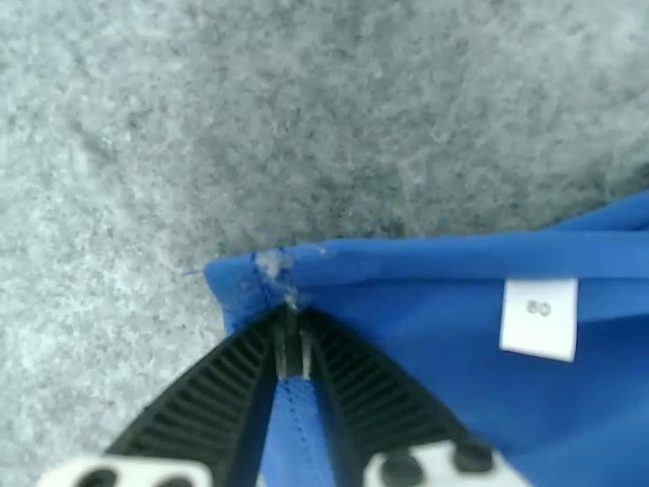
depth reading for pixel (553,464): 11.5 centimeters
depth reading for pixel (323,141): 10.9 centimeters
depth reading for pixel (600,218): 10.2 centimeters
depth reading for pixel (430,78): 10.4 centimeters
